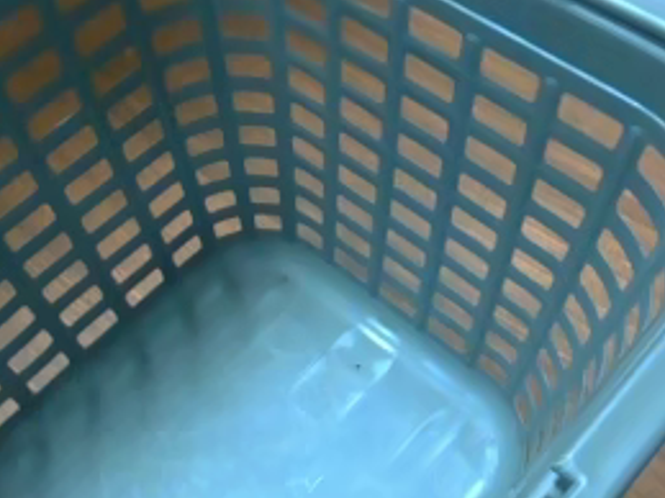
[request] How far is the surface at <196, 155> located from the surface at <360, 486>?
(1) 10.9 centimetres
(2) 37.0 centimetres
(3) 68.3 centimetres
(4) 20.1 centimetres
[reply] (4) 20.1 centimetres
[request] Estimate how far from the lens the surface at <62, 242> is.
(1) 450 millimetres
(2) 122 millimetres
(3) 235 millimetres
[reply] (1) 450 millimetres
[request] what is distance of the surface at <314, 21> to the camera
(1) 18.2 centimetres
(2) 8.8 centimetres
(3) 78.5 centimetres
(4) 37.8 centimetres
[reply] (4) 37.8 centimetres
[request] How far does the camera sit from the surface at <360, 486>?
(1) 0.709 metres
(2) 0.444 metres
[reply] (2) 0.444 metres
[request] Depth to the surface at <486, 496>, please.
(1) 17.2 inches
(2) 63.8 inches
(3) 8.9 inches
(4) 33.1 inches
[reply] (1) 17.2 inches
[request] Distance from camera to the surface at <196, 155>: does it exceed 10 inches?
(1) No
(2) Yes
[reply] (2) Yes
